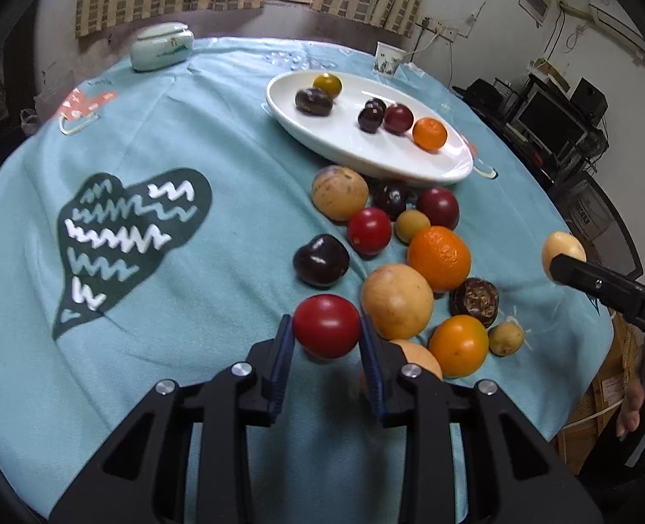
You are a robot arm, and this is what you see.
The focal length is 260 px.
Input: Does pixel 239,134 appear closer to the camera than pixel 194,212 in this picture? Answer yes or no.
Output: no
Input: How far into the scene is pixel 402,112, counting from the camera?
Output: 0.266 metres
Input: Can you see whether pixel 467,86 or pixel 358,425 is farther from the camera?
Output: pixel 467,86
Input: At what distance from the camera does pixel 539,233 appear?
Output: 0.274 metres
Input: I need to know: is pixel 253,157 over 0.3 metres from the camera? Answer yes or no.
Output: no
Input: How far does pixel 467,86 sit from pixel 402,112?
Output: 1.391 metres
